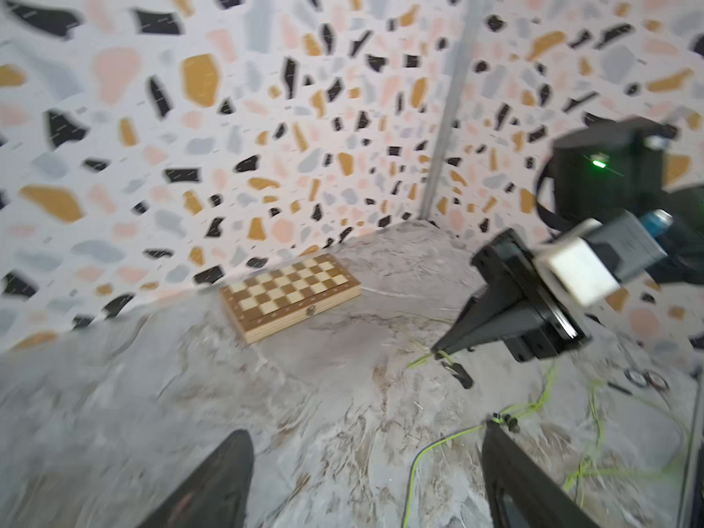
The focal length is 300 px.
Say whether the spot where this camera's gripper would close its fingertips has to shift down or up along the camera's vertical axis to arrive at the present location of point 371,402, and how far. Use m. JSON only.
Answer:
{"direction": "down", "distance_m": 0.139}

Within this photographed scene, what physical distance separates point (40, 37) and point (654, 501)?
0.90 m

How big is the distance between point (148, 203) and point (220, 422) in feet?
1.10

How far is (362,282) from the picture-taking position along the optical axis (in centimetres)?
65.2

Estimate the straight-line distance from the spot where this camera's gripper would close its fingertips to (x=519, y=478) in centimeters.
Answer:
4.4

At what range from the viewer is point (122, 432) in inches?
14.67

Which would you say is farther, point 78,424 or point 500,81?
point 500,81

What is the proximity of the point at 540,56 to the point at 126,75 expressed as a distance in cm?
78.8

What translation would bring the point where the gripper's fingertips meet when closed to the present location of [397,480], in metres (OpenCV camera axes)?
(0.052, 0.196, 0.259)

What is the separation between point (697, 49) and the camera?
495 mm

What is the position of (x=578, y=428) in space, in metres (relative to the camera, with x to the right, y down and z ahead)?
(0.346, 0.235, 0.424)

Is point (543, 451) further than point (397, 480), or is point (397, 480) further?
point (543, 451)

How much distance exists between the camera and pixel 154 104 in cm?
44.3

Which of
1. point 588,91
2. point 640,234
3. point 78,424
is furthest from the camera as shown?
point 588,91

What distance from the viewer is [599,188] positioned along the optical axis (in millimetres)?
219

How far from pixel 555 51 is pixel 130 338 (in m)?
0.98

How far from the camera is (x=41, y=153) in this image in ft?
1.29

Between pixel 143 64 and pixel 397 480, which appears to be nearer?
pixel 397 480

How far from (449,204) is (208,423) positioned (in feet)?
2.67

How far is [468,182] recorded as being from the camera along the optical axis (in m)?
0.85

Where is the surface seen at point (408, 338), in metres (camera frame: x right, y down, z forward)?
(0.106, 0.130, 0.535)

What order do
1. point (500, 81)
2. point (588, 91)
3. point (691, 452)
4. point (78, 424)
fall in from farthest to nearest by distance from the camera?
point (500, 81)
point (588, 91)
point (691, 452)
point (78, 424)

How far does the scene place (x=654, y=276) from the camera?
0.23 metres

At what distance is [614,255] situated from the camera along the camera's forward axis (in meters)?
0.14

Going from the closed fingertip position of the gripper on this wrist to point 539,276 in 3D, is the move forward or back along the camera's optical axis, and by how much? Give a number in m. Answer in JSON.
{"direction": "forward", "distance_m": 0.125}

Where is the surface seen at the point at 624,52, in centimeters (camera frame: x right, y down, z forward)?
(53.2, -38.6, 56.3)

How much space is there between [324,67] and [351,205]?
29.2cm
